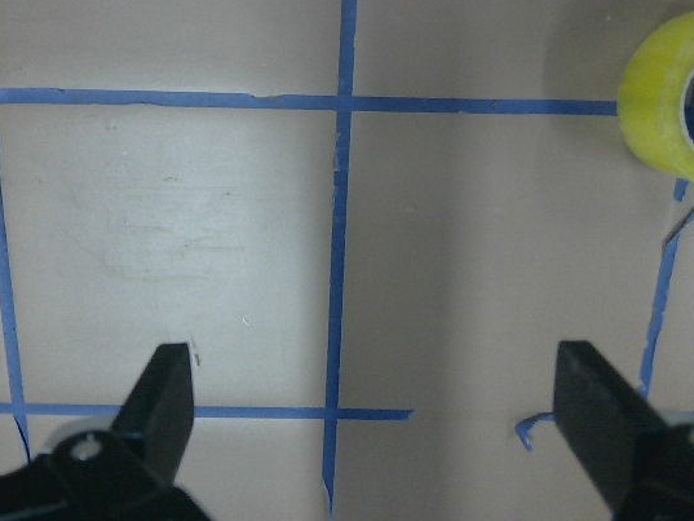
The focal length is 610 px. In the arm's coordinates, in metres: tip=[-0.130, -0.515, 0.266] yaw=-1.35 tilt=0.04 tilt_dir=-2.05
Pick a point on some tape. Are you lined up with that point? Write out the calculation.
Tape: pixel (661, 71)
Spot straight below the gripper: (341, 175)
Error right in the image: about 0.194 m
Error up in the image: about 0.068 m
Image right, in the arm's axes = (cos(yaw), sin(yaw)) = (cos(-1.35), sin(-1.35)) = (0.219, -0.976)
Image up, in the arm's axes = (-sin(yaw), cos(yaw)) = (0.976, 0.219)
Move = error right * image right + error up * image up = 0.194 * (0.219, -0.976) + 0.068 * (0.976, 0.219) = (0.109, -0.174) m
Goal = tip + move = (-0.130, -0.515) + (0.109, -0.174) = (-0.021, -0.689) m
Length of the move = sqrt(0.109^2 + (-0.174)^2) = 0.205 m
Lined up (within 0.02 m)? 0.205 >= 0.02, so no
